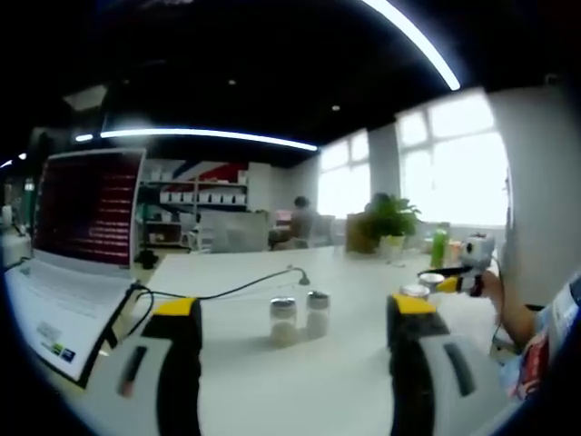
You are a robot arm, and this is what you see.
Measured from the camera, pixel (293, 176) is 576.8 cm away.
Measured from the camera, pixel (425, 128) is 209.0 cm away.
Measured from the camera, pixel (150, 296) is 37.9 cm away.
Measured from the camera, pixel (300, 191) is 539.1 cm away.
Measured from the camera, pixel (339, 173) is 391.6 cm away.
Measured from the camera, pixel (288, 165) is 579.5 cm away.
